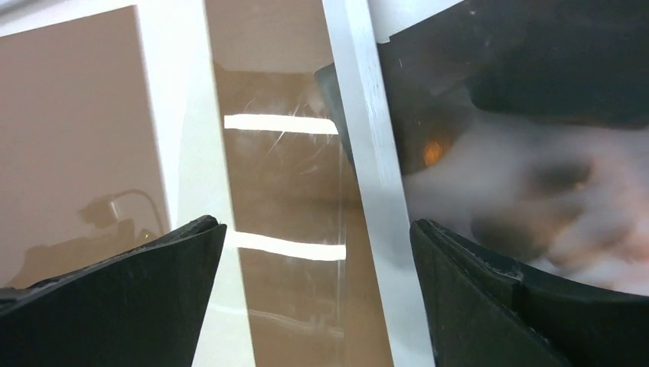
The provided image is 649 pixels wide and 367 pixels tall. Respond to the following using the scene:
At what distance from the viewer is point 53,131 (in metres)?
0.25

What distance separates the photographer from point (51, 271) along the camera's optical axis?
0.888 ft

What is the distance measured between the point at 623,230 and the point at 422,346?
131 millimetres

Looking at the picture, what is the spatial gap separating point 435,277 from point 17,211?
32.8 cm

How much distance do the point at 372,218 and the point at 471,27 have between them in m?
0.12

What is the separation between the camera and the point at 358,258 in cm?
21.3

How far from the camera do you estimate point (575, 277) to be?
7.37 inches

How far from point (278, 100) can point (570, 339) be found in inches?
7.34

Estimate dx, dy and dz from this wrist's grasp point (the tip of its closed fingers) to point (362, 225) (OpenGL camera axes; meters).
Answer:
(0.028, -0.008, -0.060)

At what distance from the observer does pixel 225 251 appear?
0.23 metres

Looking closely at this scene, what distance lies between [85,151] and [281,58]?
166mm

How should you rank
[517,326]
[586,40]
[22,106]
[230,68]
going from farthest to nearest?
[22,106], [230,68], [586,40], [517,326]

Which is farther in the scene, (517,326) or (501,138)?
(501,138)

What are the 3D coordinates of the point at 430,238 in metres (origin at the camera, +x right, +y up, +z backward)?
(0.040, -0.020, -0.123)

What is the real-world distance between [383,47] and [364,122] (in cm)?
4.4

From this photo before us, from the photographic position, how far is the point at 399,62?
19.1 cm

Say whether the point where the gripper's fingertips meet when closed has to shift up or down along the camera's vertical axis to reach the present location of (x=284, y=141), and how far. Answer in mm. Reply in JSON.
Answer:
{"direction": "up", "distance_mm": 45}

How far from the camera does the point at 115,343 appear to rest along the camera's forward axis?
7.2 cm

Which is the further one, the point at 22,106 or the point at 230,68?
the point at 22,106

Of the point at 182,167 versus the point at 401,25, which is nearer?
the point at 401,25

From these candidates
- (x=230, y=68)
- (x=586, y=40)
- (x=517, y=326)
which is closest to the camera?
(x=517, y=326)

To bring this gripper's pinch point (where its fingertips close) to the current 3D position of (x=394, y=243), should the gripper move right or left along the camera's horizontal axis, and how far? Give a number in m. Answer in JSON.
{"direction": "right", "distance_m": 0.048}

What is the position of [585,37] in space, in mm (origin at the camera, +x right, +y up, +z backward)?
(136, 75, -169)

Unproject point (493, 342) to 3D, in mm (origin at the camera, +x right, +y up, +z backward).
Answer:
(41, -38, -79)

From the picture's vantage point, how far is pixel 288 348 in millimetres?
234

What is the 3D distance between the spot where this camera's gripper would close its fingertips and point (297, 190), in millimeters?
69

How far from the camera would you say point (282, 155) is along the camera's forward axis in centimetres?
21.4
